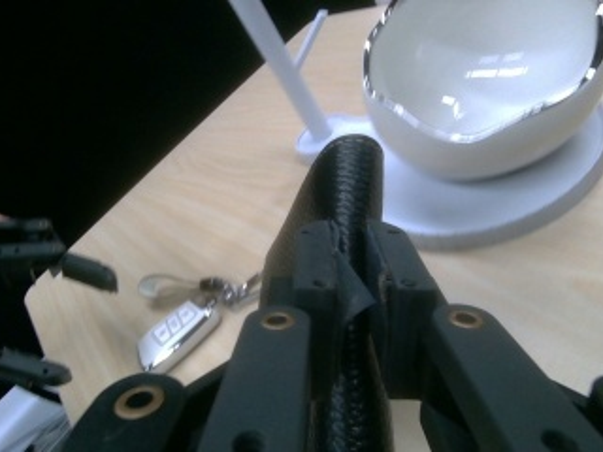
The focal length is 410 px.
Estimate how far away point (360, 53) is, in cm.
50.0
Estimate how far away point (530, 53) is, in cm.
22.8
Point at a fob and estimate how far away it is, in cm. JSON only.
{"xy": [174, 336], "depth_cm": 29.6}
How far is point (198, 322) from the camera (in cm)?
29.6
